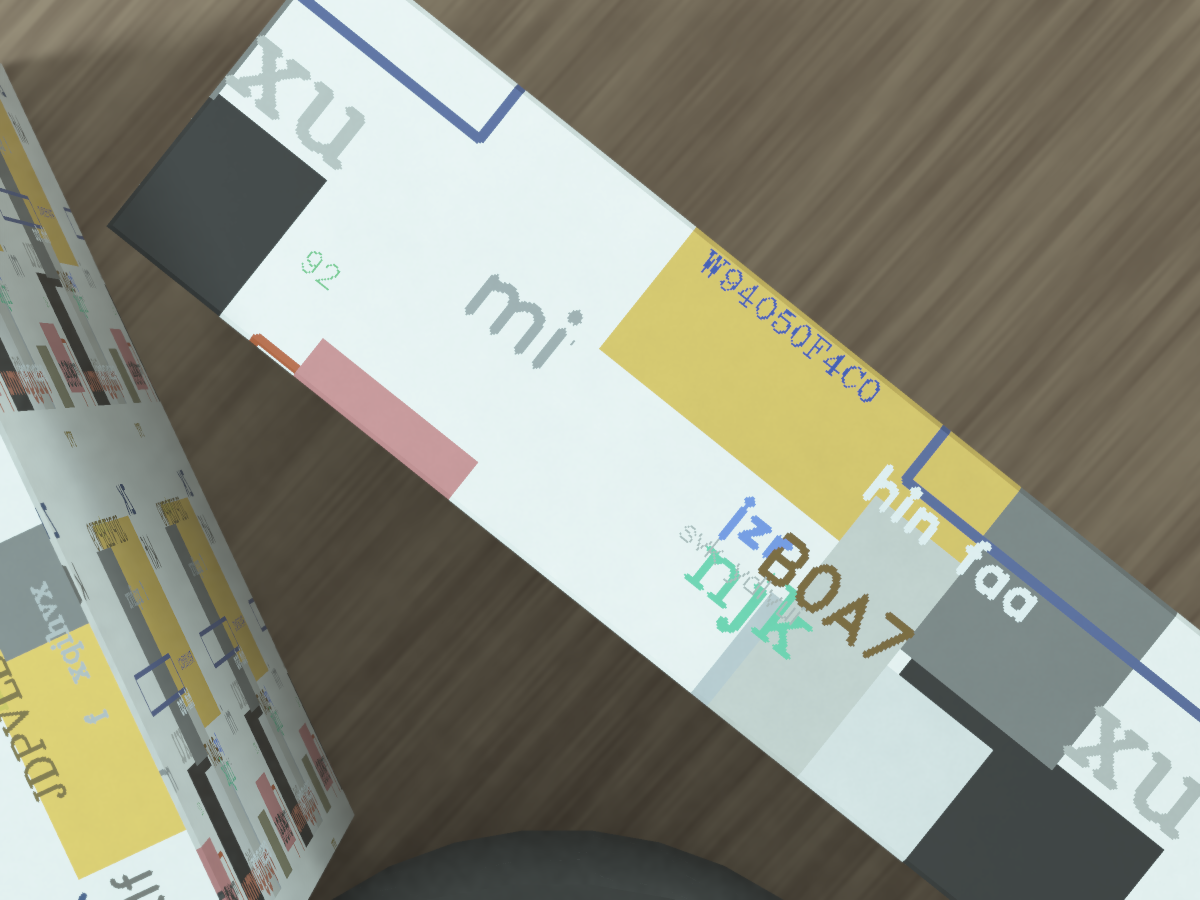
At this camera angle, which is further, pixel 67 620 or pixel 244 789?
pixel 244 789

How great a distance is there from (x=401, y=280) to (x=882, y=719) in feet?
0.35

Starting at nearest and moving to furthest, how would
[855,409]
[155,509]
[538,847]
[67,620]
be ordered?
[67,620], [855,409], [155,509], [538,847]

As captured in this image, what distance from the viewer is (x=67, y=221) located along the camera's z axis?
72.0 cm

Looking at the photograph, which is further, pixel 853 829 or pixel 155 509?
pixel 853 829

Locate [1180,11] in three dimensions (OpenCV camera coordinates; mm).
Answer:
(120, -91, 733)

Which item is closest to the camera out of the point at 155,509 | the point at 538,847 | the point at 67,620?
the point at 67,620

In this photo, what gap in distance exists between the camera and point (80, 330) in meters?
0.67

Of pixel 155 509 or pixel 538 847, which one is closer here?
pixel 155 509

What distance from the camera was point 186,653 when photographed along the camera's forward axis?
61.1cm

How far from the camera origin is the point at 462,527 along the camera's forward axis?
28.96 inches

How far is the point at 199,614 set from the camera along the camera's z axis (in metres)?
0.65

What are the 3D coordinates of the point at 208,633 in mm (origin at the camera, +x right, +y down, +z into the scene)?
(-72, 34, 648)

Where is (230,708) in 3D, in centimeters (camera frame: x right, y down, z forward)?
(-6.6, 4.6, 63.2)

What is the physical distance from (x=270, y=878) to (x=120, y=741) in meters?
0.06

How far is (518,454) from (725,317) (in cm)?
4.0

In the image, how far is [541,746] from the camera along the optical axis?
0.74 metres

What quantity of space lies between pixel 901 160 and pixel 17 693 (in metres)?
0.27

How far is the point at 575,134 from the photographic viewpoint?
0.57 metres

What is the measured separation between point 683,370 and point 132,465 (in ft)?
0.42

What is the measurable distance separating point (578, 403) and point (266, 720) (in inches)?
5.07

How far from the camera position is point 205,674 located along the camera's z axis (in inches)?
24.47

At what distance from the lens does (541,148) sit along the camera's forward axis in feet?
1.88
